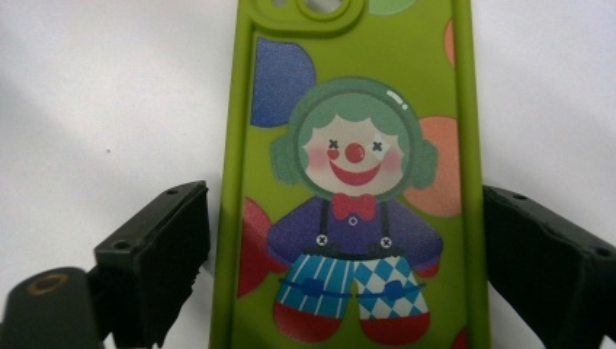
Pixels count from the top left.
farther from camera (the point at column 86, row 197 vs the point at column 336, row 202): the point at column 86, row 197
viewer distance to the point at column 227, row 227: 82mm
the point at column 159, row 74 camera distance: 109mm
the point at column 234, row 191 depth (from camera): 83mm
